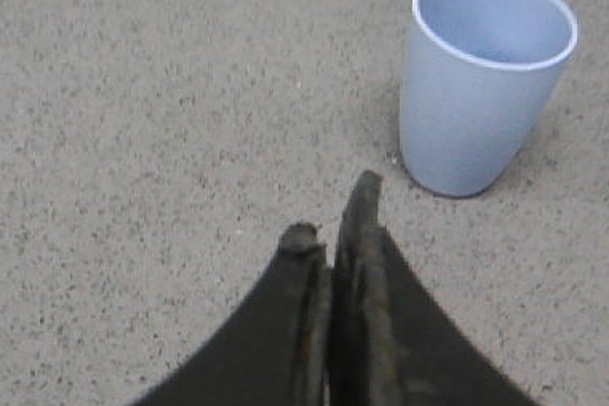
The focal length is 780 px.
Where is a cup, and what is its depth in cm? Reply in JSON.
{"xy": [491, 35], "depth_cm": 41.4}
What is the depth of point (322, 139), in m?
0.442
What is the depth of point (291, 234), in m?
0.117
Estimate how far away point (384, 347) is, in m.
0.082
